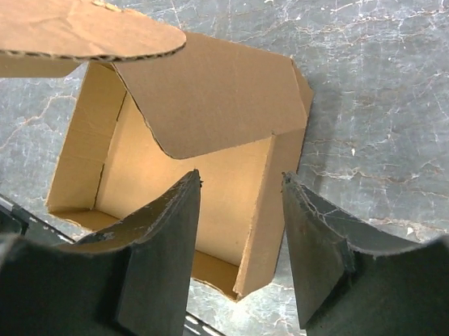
For the next grasp on the cardboard seen at (175,102), shift left or shift right?
Left
Along the gripper's forward direction, how far do the fingertips have left to the cardboard seen at (175,102)?
0.027 m
